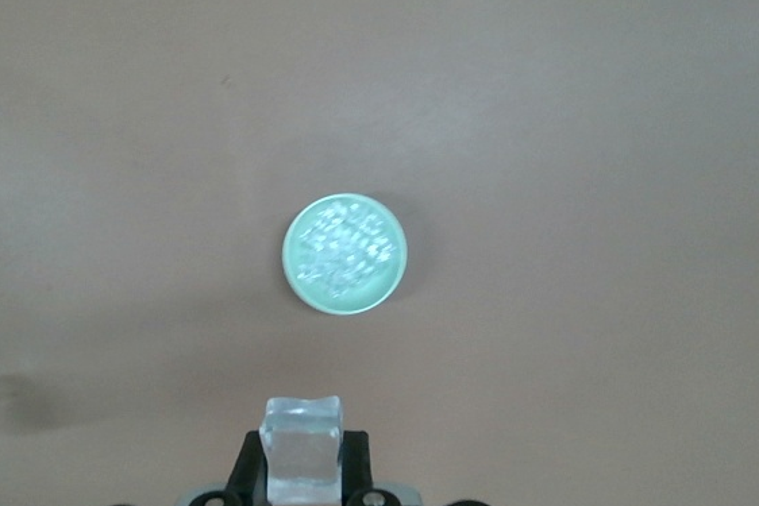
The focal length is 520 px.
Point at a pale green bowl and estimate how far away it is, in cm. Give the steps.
Location: (359, 294)
Opposite edges: (282, 254), (405, 254)
Size in the image = 405 - 282 = 123 px
Actual size ≈ 13.8 cm
Depth = focal length × actual size / size in the image = 520 × 13.8 / 123 = 58.3 cm
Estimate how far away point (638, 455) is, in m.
0.665
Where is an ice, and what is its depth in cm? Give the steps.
Location: (300, 429)
Opposite edges: (301, 400), (301, 503)
Size in the image = 503 - 400 = 103 px
Actual size ≈ 2.9 cm
Depth = focal length × actual size / size in the image = 520 × 2.9 / 103 = 14.6 cm
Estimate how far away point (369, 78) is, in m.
0.602
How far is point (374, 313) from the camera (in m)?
0.641
